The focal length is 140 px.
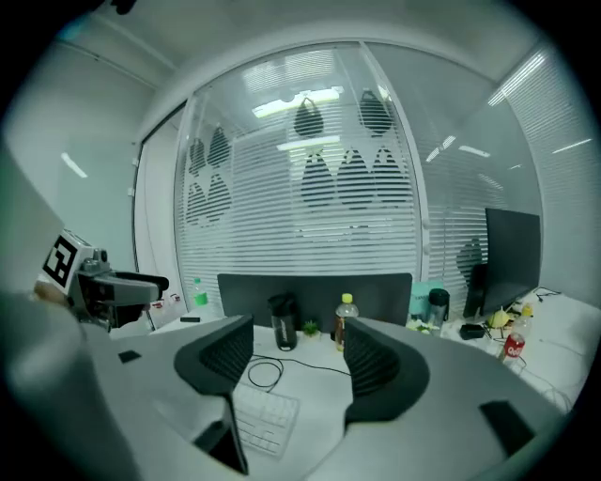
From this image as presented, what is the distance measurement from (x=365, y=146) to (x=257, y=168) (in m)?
0.484

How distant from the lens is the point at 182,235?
27.91 inches

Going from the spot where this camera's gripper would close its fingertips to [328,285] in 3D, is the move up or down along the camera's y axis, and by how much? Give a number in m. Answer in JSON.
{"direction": "down", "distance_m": 0.084}

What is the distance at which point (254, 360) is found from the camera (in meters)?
0.380

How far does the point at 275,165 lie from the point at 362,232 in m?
0.465

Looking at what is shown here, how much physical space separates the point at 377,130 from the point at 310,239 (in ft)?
1.837

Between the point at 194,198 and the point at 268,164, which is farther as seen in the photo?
the point at 194,198

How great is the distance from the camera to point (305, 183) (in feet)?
1.813

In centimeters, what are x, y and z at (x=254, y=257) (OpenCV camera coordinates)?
(-20.2, 5.5, 61.2)

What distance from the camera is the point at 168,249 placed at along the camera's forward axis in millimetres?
685

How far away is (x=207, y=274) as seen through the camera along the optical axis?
26.67 inches

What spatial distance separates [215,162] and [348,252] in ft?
2.714

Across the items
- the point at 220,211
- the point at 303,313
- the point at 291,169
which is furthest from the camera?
the point at 220,211

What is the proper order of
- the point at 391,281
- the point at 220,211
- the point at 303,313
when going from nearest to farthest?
the point at 391,281 < the point at 303,313 < the point at 220,211

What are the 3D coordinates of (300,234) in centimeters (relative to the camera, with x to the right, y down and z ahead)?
(-0.1, -4.4, 56.4)

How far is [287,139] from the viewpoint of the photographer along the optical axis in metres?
0.557

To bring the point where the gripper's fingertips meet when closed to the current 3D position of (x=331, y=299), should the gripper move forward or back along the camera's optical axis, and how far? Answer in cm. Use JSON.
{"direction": "forward", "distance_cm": 36.9}

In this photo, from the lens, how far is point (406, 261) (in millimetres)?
461

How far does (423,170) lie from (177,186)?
1.245 m

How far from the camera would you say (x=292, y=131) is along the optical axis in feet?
1.798

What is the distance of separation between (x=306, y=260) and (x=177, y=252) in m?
0.767

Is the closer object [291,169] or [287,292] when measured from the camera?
[287,292]

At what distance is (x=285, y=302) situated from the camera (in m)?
0.427

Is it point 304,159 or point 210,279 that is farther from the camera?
point 210,279

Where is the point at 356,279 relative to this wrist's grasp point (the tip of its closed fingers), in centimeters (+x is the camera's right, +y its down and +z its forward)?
(19.5, 6.1, 34.4)

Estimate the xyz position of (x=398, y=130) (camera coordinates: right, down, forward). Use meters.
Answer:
(0.410, -0.482, 0.422)

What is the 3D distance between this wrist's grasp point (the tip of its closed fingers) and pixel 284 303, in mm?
340
